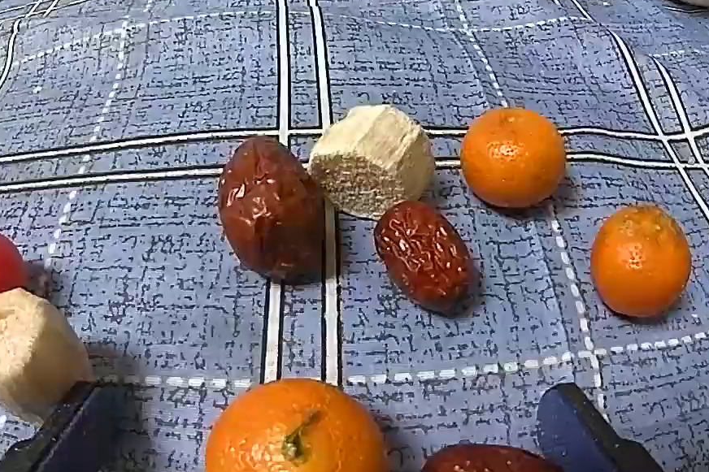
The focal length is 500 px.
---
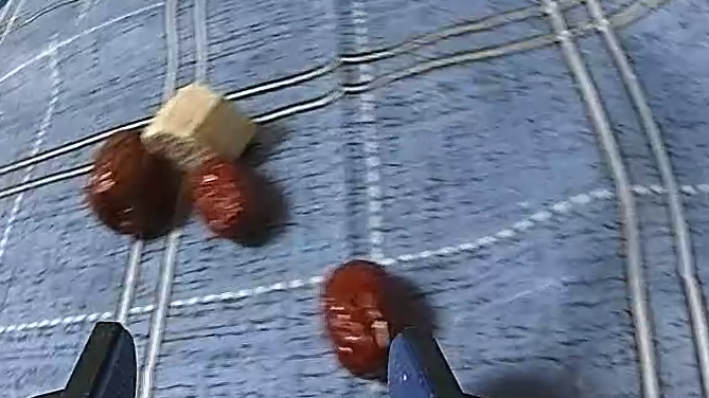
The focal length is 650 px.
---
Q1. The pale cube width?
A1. 31 millimeters

